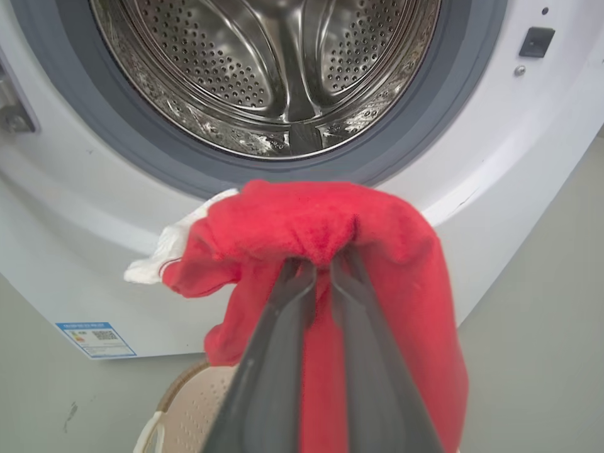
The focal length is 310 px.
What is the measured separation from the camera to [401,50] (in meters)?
0.557

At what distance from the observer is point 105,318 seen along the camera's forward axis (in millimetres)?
425

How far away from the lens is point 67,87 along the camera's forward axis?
24.0cm

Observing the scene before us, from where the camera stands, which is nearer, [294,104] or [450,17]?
[450,17]

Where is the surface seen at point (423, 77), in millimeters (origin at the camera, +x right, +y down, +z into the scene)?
(117, -144, 285)

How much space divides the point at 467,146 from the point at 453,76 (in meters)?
0.076

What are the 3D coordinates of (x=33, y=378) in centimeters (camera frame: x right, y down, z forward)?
(-42.0, 23.9, 50.8)

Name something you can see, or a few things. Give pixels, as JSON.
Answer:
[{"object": "red garment", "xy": [387, 251]}]

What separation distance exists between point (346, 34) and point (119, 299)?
56.9 centimetres

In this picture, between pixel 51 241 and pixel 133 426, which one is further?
pixel 133 426

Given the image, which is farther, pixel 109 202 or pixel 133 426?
pixel 133 426

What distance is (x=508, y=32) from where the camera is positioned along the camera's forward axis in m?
0.221

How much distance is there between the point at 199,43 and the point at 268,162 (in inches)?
13.74

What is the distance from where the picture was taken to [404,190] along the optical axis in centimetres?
32.8

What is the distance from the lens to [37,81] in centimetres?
23.7

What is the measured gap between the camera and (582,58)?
0.219 metres

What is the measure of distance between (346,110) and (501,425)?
621 mm

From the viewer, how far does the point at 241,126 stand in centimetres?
65.1
